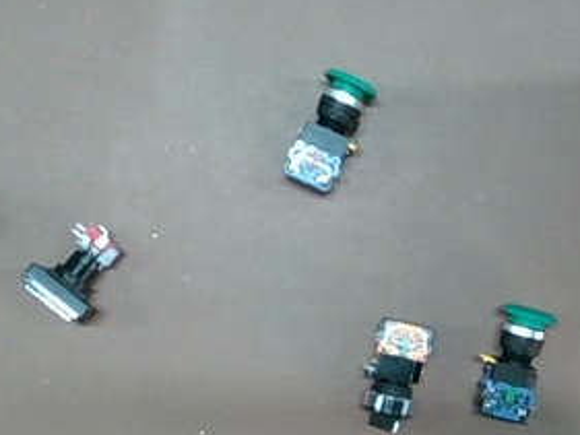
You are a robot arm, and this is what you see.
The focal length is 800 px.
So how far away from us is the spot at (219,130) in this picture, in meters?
0.583 meters.
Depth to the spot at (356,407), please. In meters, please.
0.571 meters.
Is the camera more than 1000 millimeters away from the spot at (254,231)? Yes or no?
No.
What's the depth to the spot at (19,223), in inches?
22.8 inches.
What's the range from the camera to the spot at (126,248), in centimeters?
57.8 centimeters.
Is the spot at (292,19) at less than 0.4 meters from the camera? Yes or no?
No.
